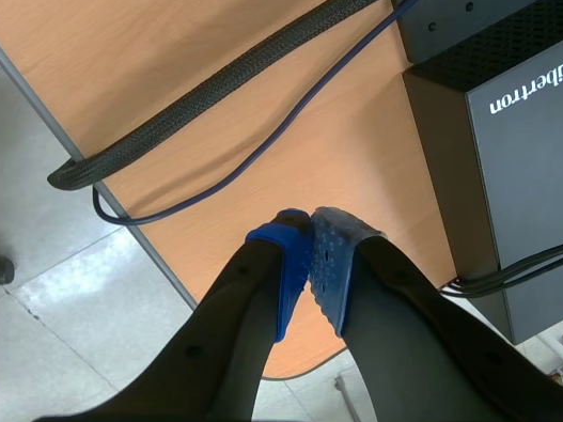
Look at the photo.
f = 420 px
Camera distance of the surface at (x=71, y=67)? 253 millimeters
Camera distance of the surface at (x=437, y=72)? 283 millimeters
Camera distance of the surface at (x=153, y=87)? 269 millimeters
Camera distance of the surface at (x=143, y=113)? 274 millimeters
